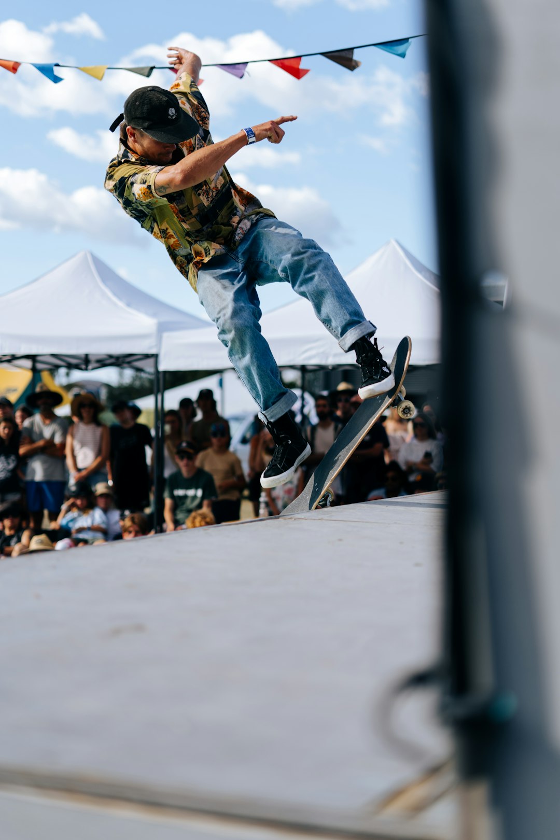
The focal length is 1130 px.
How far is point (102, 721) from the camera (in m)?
2.119
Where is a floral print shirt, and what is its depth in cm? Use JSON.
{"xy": [189, 207], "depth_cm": 413.2}
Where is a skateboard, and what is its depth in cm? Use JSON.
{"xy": [354, 435], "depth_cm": 432.6}
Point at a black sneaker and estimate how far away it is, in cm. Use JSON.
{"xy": [284, 451], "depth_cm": 428.0}
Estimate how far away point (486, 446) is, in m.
2.022
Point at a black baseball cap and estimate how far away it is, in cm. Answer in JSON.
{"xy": [158, 115], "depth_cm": 387.0}
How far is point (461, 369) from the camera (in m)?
2.020
